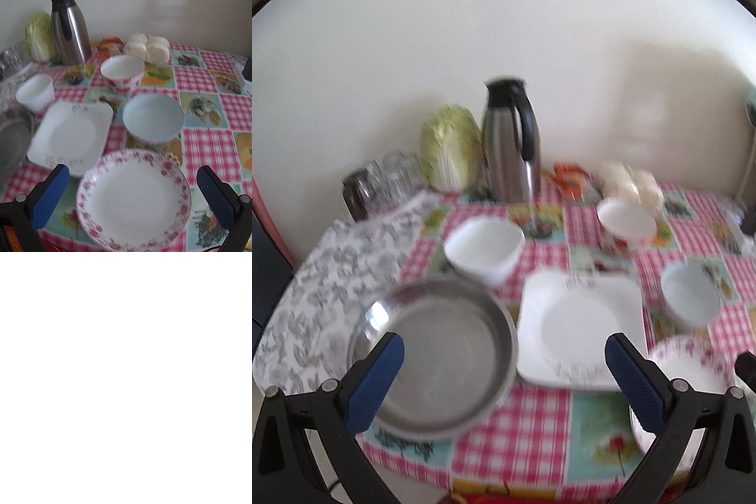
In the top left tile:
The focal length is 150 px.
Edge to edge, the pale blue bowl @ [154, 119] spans 11.5 centimetres.
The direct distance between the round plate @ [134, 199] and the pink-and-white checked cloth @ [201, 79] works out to 37.7 centimetres.
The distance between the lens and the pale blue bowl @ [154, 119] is 30.5 centimetres.
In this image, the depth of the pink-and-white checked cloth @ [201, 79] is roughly 41.9 centimetres.
